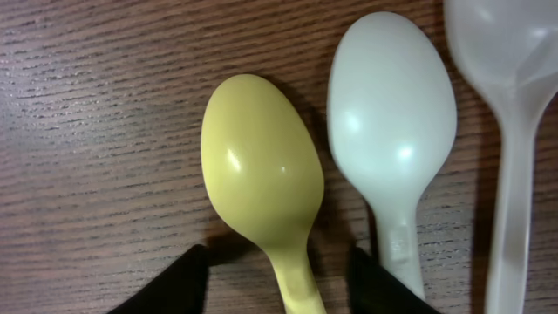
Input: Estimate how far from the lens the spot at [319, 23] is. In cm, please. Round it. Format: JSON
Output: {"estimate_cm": 8}
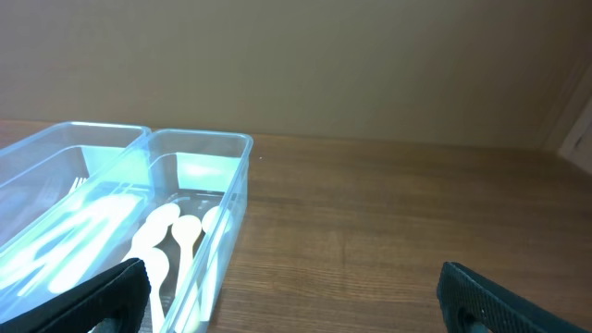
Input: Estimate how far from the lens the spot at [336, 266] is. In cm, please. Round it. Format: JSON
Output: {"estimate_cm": 33}
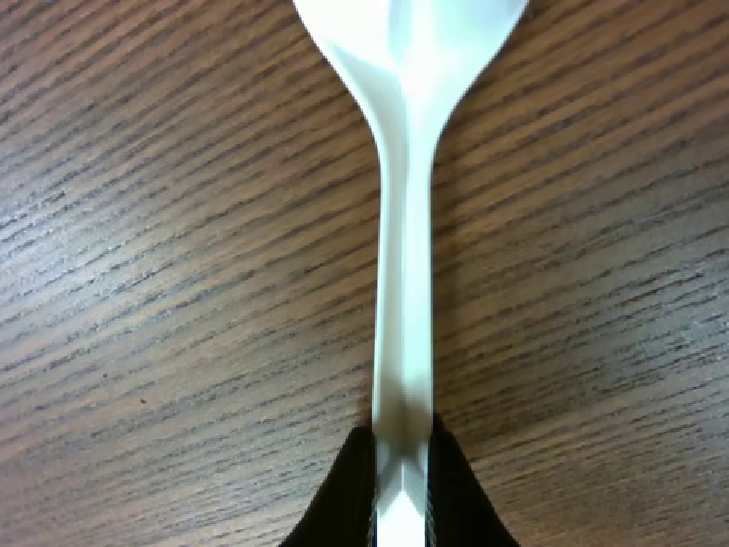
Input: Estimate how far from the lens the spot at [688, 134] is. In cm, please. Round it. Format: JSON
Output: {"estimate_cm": 7}
